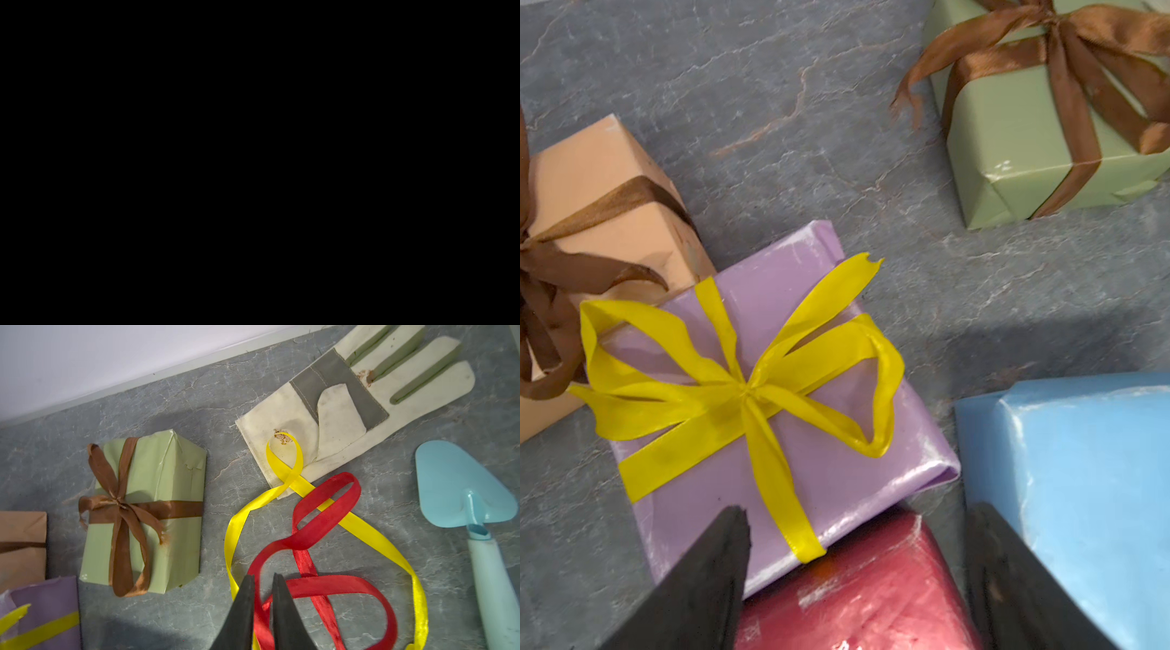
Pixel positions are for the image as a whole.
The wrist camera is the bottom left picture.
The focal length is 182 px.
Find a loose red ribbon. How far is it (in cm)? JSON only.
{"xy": [322, 519], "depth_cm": 21.0}
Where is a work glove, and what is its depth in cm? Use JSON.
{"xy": [337, 409], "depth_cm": 23.0}
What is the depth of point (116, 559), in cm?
20.7
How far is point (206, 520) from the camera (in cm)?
26.5
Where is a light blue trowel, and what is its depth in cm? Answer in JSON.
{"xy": [462, 493], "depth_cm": 17.8}
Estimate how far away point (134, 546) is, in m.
0.212
